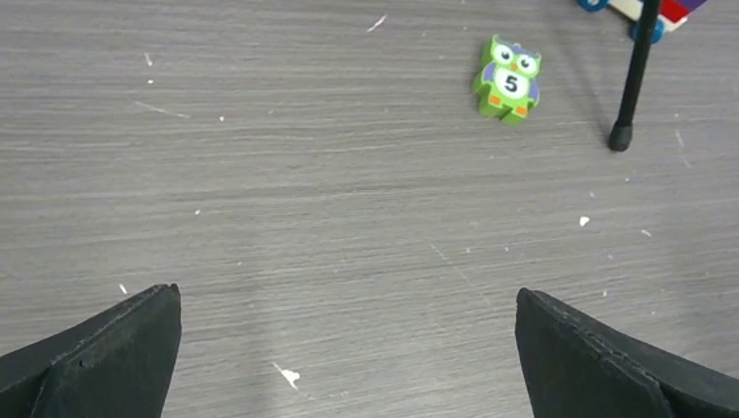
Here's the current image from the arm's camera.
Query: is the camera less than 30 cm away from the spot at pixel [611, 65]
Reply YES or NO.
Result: NO
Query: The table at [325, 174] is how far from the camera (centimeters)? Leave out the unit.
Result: 42.5
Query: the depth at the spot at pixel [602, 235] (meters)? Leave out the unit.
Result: 0.490
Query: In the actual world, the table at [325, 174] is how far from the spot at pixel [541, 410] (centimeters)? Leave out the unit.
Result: 31.4
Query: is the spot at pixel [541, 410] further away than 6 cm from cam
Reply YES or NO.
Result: YES
